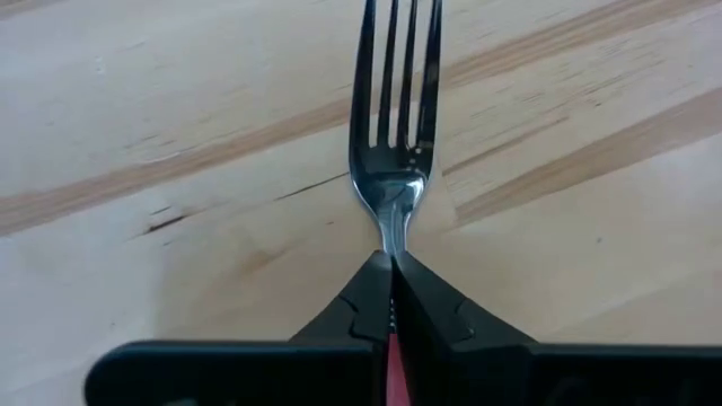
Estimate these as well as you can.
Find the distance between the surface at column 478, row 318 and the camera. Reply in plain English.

In camera coordinates, the surface at column 478, row 318 has a depth of 6.7 centimeters.

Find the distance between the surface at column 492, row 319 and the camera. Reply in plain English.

In camera coordinates, the surface at column 492, row 319 has a depth of 6.7 centimeters.

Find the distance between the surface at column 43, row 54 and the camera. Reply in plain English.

In camera coordinates, the surface at column 43, row 54 has a depth of 9.8 centimeters.

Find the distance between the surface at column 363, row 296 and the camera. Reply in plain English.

In camera coordinates, the surface at column 363, row 296 has a depth of 7.5 centimeters.

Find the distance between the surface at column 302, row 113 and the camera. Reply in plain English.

In camera coordinates, the surface at column 302, row 113 has a depth of 10.4 centimeters.

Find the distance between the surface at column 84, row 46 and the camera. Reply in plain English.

In camera coordinates, the surface at column 84, row 46 has a depth of 9.9 centimeters.

